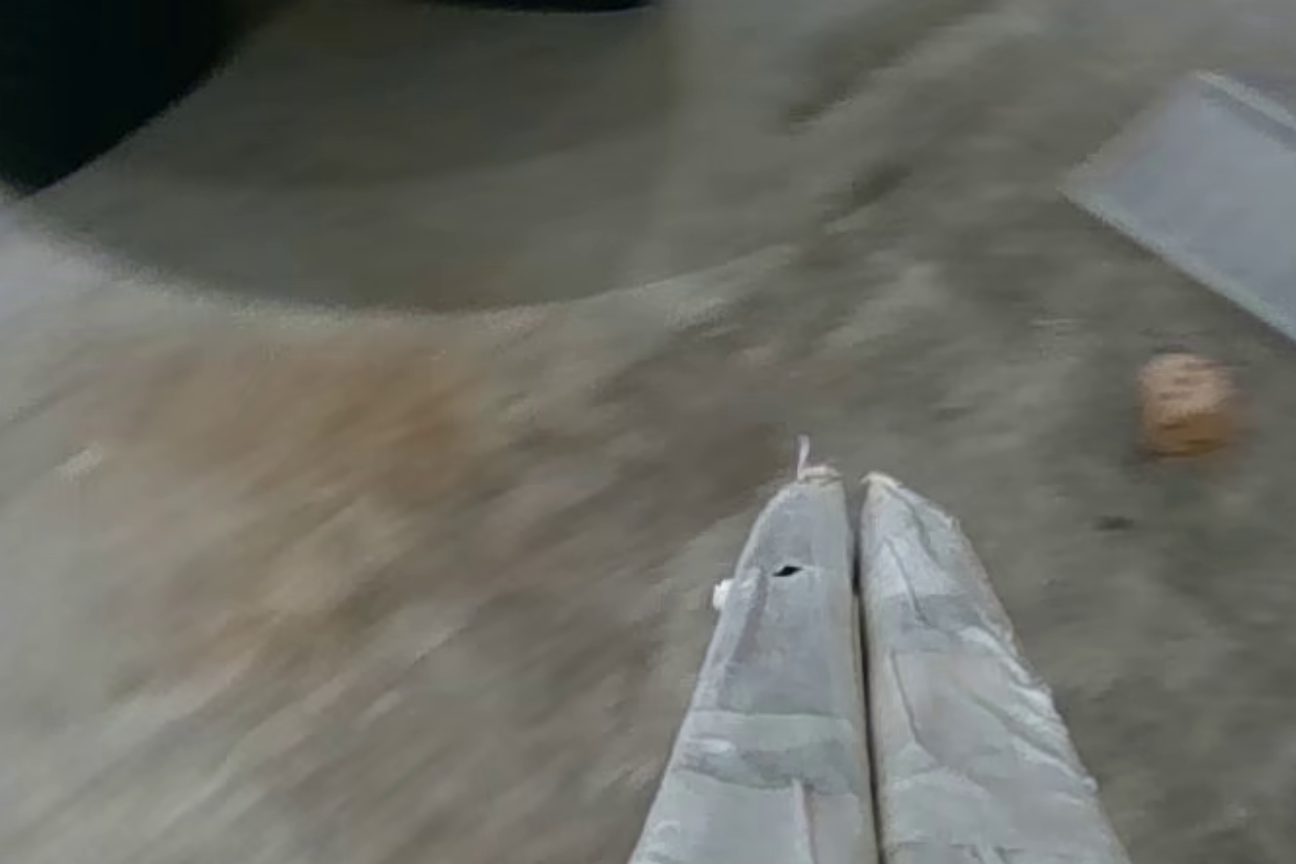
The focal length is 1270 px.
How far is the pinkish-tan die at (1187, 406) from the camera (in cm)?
82.5
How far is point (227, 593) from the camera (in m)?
0.81
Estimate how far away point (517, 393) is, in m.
0.88
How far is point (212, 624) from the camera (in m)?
0.80
